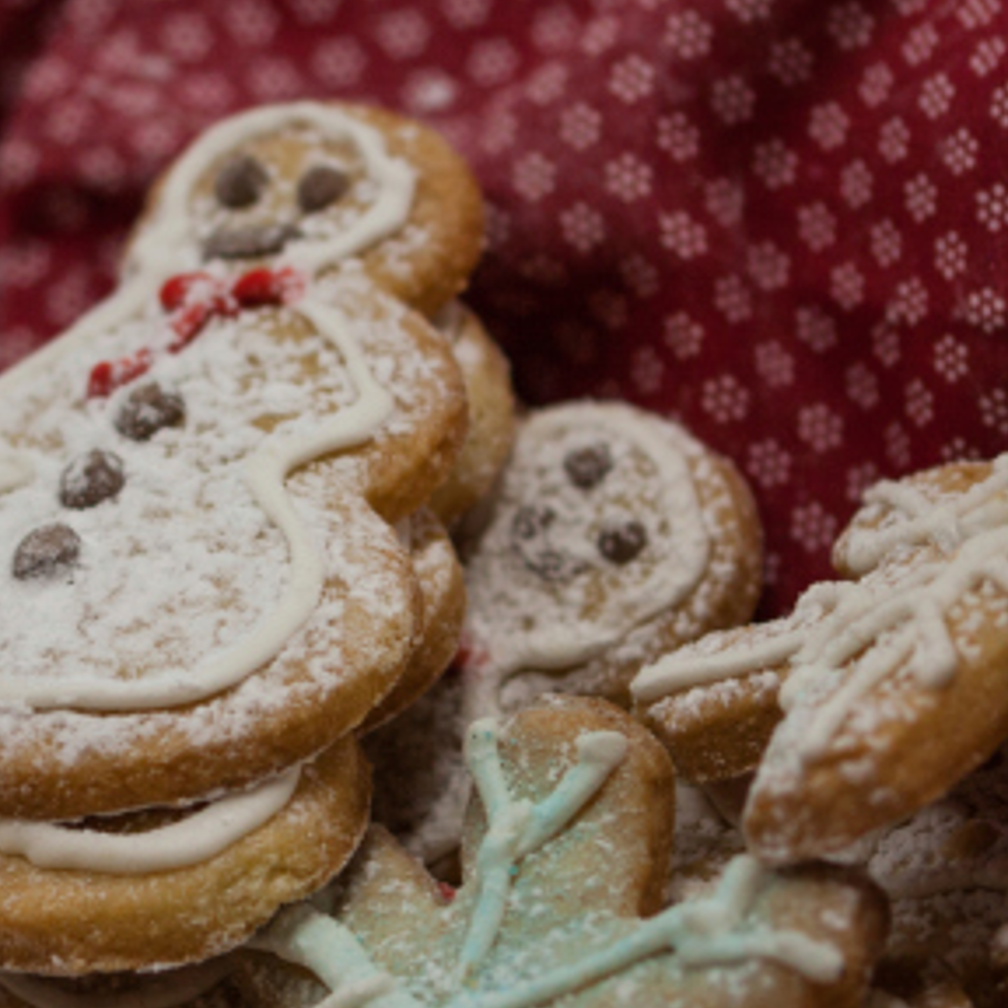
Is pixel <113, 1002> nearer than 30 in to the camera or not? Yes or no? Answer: Yes.
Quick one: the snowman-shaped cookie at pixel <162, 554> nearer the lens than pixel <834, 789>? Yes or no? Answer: No.
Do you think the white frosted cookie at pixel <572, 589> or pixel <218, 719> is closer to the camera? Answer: pixel <218, 719>
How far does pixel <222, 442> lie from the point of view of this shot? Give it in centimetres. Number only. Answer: 30.5
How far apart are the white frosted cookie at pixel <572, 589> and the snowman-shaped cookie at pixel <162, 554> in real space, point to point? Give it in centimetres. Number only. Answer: 5.5
